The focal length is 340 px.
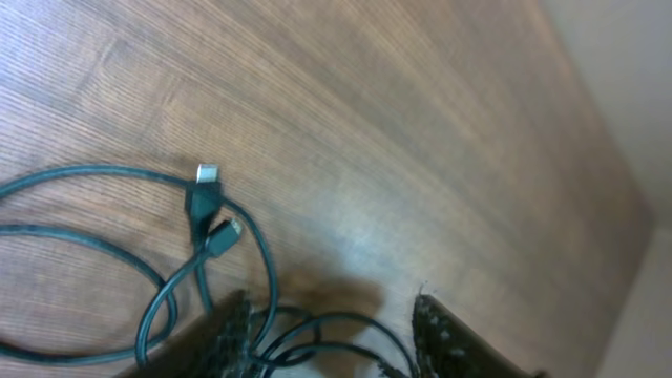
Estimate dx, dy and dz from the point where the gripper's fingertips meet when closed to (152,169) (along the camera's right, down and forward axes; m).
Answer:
(-0.109, -0.046, 0.107)

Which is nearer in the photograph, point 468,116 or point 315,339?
point 315,339

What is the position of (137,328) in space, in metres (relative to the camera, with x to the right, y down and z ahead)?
(-0.126, 0.087, 0.213)

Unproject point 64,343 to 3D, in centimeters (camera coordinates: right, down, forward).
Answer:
(-15.7, 8.9, 19.4)

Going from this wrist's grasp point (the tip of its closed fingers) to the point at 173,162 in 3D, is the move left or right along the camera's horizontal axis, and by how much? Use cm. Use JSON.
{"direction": "left", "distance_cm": 9.9}

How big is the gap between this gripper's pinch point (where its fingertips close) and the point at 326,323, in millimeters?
213

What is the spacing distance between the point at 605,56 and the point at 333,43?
1.197 ft

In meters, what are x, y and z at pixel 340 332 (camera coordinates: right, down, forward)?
(0.004, 0.126, 0.302)

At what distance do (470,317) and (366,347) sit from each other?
0.155 metres

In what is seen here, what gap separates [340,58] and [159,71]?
125mm

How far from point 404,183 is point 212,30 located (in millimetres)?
195

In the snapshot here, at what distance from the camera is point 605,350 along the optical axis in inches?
26.57

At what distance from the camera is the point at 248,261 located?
24.5 centimetres

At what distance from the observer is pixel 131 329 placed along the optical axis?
212 mm

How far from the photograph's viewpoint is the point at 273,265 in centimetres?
25.5

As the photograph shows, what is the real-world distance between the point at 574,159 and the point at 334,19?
41.0 centimetres

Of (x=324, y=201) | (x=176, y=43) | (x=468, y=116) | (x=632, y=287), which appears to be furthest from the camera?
(x=632, y=287)

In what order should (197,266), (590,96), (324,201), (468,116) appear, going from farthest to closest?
(590,96) → (468,116) → (324,201) → (197,266)

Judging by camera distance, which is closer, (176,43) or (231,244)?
(176,43)

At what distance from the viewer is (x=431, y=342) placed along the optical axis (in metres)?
0.077

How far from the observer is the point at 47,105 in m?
0.173

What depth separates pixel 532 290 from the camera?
0.473 m

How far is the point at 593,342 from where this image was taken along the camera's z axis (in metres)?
0.636

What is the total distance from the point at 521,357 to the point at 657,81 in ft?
1.317

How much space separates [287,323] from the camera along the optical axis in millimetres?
271

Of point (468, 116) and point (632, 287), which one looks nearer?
point (468, 116)

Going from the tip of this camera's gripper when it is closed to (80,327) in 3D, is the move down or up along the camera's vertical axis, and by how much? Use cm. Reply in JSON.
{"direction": "down", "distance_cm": 4.6}
